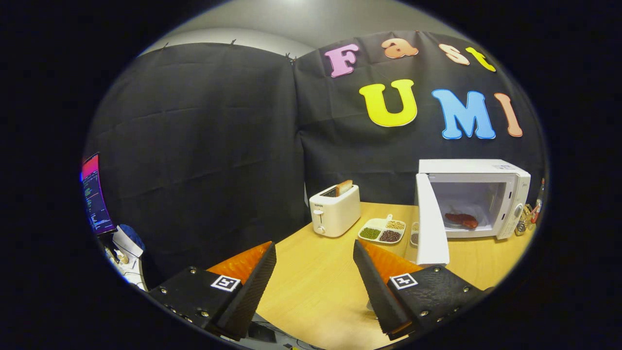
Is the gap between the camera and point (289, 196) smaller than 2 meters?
Yes.

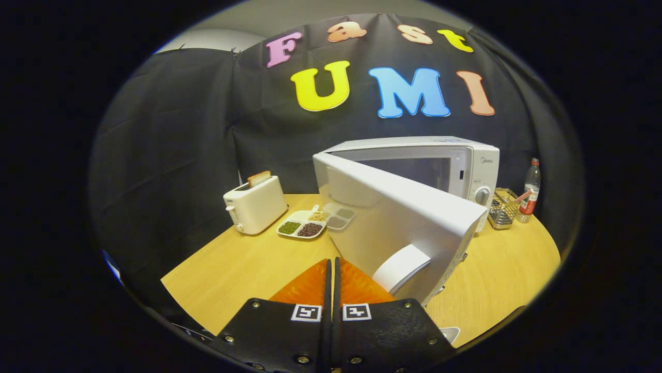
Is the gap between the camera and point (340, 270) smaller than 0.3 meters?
Yes.

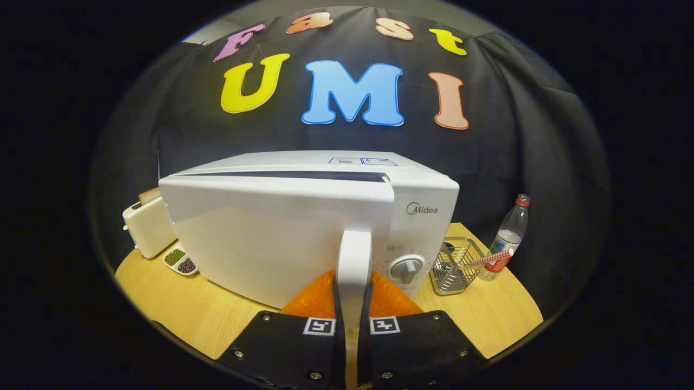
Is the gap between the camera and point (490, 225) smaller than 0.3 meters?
No.

